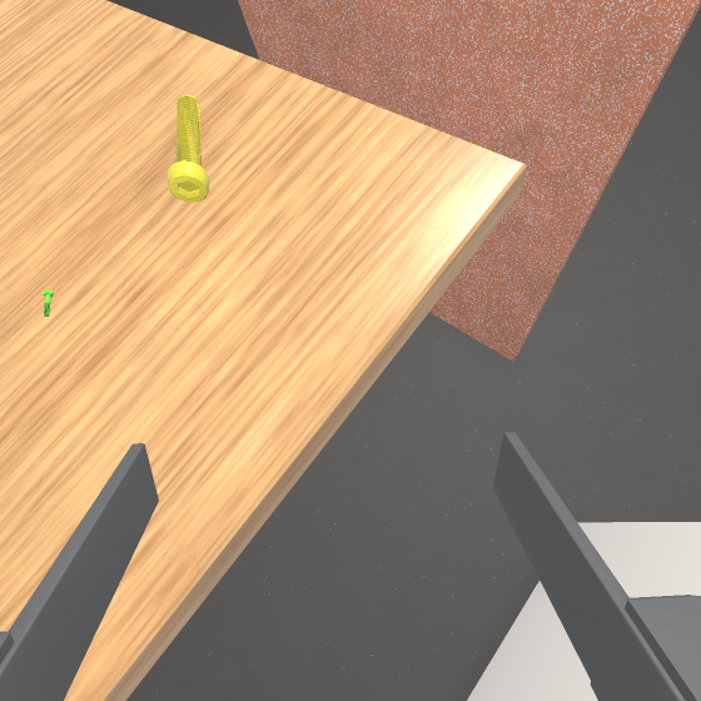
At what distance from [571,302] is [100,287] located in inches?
46.21

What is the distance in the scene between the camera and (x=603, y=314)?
1.113 metres

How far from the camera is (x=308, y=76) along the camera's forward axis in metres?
0.729

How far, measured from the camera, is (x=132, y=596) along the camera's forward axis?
186mm

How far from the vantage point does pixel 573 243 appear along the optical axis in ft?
2.098

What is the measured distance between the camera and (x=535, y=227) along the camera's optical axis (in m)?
0.665

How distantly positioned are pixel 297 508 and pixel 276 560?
0.128 metres

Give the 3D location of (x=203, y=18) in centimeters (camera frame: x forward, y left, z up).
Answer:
(202.1, 72.0, 162.6)

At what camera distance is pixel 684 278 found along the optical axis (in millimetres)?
1112

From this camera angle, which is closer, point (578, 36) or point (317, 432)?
point (317, 432)

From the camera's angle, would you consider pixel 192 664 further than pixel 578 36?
Yes

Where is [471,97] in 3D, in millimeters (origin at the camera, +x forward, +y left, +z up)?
(551, -161, 338)

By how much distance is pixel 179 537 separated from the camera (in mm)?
193

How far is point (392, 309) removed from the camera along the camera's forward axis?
0.716 feet

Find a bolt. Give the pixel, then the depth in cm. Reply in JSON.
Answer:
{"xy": [188, 154], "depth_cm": 26.7}

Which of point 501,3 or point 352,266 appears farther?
point 501,3

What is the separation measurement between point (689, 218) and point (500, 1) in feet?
3.582

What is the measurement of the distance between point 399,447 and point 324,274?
90.3 cm
